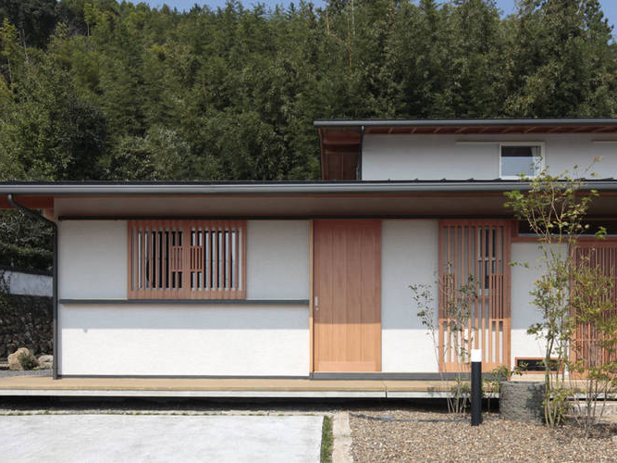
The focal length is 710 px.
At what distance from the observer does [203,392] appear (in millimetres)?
7296

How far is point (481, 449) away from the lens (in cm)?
519

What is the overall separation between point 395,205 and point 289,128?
35.4 ft

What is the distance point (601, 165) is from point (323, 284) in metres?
4.70

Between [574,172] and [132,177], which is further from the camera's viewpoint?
[132,177]

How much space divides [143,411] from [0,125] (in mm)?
17560

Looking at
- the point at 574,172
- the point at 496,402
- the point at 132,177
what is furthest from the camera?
the point at 132,177

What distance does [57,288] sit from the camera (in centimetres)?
845

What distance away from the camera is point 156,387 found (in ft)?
24.3

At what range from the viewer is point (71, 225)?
335 inches

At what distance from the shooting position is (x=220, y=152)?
755 inches

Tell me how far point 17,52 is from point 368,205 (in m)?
26.0

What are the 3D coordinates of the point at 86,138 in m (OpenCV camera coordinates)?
(-6.04, -2.55, 20.05)

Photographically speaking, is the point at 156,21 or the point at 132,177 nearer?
the point at 132,177

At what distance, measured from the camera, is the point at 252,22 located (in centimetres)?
2421

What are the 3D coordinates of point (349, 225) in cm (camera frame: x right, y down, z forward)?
(48, -7, 821)

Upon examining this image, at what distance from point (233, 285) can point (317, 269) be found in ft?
3.27

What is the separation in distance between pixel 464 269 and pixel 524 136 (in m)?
3.13

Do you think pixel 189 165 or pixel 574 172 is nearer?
pixel 574 172

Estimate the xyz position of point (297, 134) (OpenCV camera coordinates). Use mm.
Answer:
(-256, -2394, 17703)

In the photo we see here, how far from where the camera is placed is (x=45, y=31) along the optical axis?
3470 cm

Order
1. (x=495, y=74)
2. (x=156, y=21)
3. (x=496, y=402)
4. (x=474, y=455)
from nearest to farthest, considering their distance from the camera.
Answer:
1. (x=474, y=455)
2. (x=496, y=402)
3. (x=495, y=74)
4. (x=156, y=21)

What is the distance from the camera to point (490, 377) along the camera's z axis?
733cm
